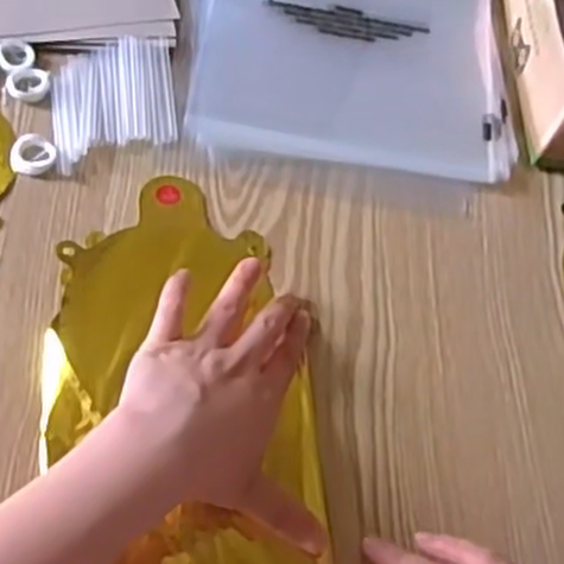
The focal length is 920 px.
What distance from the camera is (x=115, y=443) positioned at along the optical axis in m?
0.39

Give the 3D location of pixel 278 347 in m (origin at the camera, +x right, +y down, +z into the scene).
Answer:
(-0.003, 0.035, 0.506)

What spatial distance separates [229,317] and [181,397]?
76 millimetres

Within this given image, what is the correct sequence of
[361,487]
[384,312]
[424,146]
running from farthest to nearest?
[424,146] > [384,312] > [361,487]

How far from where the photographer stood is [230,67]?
0.62 meters

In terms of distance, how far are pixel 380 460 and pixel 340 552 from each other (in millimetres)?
55

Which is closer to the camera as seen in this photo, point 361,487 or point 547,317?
point 361,487

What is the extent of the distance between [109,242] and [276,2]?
0.772 feet

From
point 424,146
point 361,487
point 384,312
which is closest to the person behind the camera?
point 361,487

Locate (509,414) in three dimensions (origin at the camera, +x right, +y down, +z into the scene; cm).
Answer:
(12.3, 7.2, 53.5)

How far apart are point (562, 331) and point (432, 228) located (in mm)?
95

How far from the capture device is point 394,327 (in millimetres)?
551

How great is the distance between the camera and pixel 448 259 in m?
0.58

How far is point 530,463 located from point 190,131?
281mm

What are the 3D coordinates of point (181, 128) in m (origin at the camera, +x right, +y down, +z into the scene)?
(-0.066, -0.100, 0.592)

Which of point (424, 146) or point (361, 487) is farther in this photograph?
point (424, 146)

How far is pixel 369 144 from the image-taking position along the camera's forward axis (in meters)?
0.61

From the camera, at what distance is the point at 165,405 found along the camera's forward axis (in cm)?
41.6

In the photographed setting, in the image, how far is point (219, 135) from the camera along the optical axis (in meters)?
0.60

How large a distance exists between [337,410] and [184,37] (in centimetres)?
28.2

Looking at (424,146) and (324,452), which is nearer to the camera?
(324,452)

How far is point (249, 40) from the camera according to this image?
2.084 feet

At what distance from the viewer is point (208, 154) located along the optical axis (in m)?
0.59
